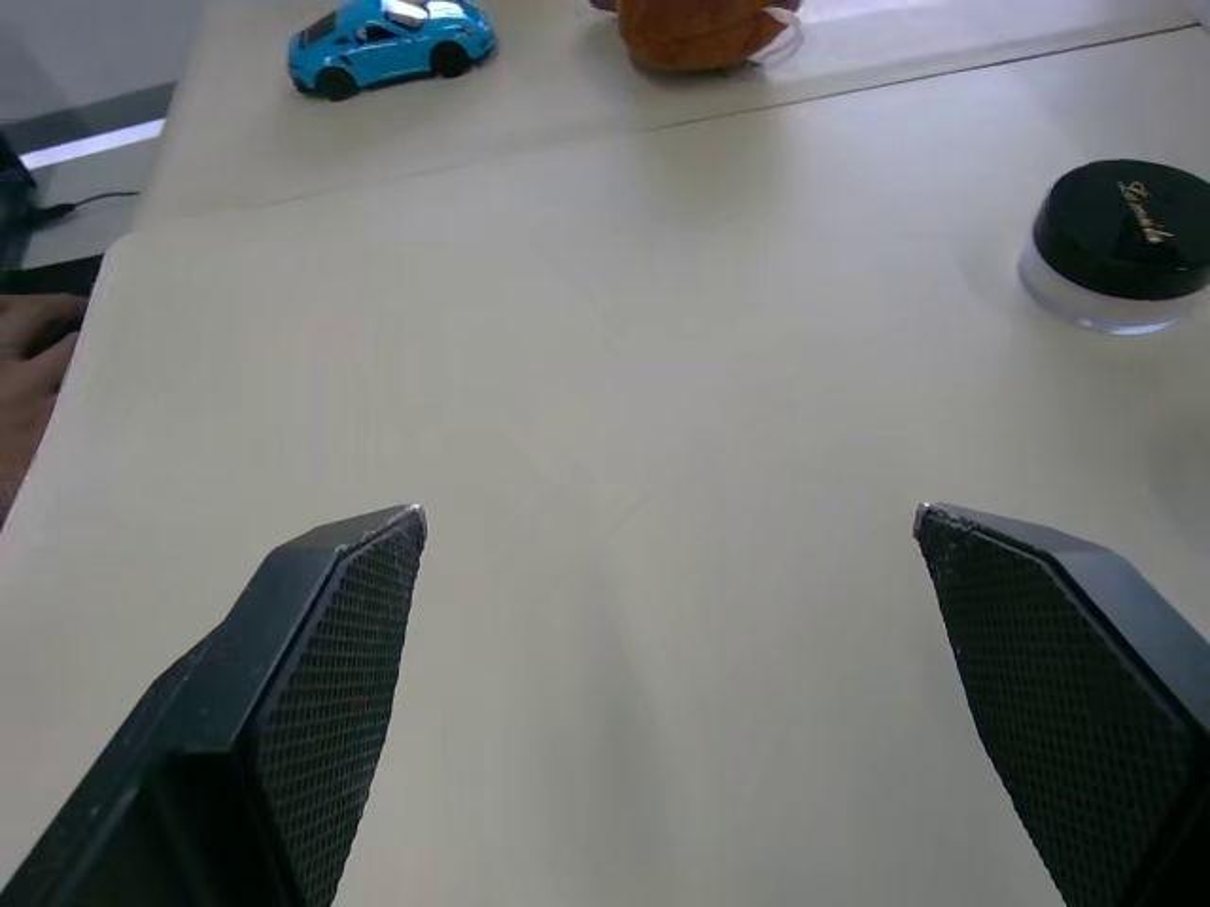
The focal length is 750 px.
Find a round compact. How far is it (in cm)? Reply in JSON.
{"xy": [1116, 259], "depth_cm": 21.2}
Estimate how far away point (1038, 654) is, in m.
0.074
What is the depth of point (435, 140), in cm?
33.8
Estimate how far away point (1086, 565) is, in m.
0.072
